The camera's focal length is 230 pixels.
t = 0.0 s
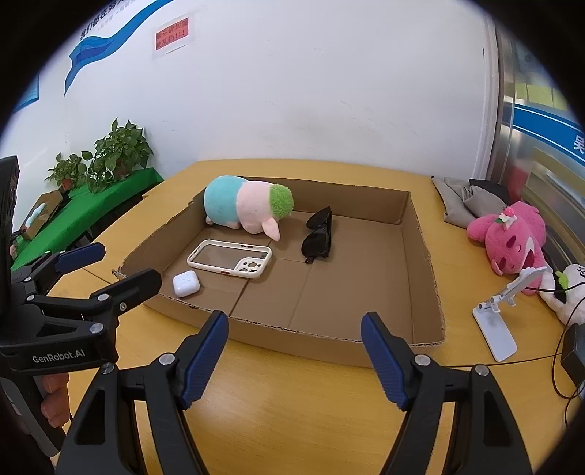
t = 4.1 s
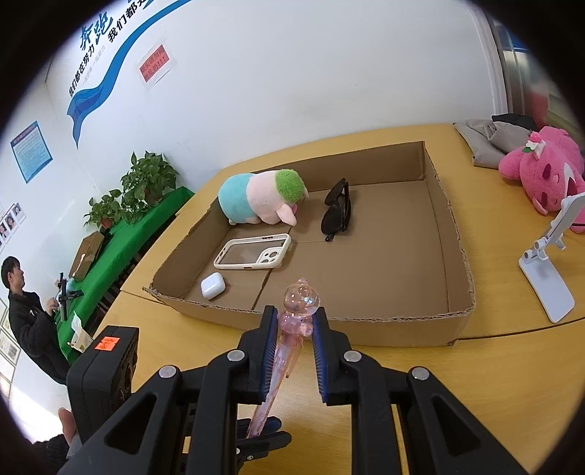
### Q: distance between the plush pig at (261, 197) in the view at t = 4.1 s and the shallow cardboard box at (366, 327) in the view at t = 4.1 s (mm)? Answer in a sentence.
Measured point to point, the plush pig at (261, 197) in the view at t = 4.1 s and the shallow cardboard box at (366, 327) in the view at t = 4.1 s are 303 millimeters apart.

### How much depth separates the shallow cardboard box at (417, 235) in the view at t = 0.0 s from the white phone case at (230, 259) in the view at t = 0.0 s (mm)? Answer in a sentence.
With the shallow cardboard box at (417, 235) in the view at t = 0.0 s set to zero depth, the white phone case at (230, 259) in the view at t = 0.0 s sits at 66 millimeters.

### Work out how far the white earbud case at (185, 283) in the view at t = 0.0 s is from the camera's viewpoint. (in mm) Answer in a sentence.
In camera coordinates, the white earbud case at (185, 283) in the view at t = 0.0 s has a depth of 326 millimeters.

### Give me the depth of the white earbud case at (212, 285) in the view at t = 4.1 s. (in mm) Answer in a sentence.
The camera sees the white earbud case at (212, 285) in the view at t = 4.1 s at a depth of 356 millimeters.

